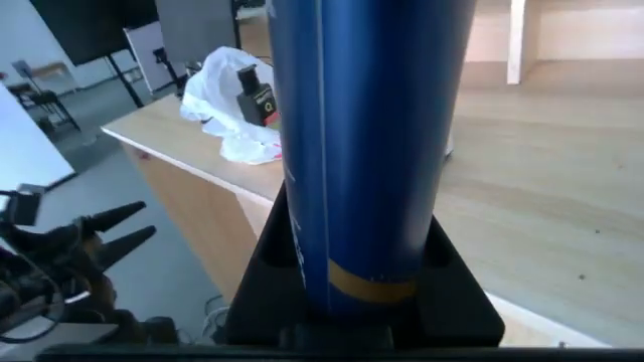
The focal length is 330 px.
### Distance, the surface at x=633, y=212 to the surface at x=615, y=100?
approximately 20.5 cm

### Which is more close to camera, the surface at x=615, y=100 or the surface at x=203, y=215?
the surface at x=615, y=100

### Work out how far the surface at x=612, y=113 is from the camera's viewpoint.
approximately 37.4 cm

